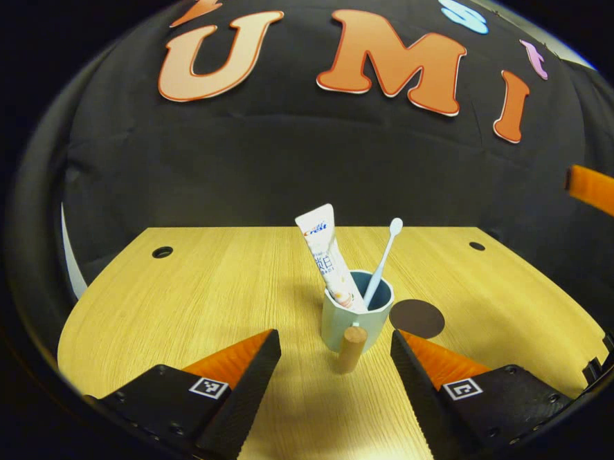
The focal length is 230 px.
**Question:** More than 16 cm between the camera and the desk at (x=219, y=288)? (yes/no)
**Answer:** yes

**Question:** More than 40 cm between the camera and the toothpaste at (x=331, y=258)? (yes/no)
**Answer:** no

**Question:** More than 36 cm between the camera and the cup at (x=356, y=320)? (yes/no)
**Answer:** no

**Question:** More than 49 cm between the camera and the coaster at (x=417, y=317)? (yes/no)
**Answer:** no

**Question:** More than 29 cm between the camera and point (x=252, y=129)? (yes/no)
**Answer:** yes

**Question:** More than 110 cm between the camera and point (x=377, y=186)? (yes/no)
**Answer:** no

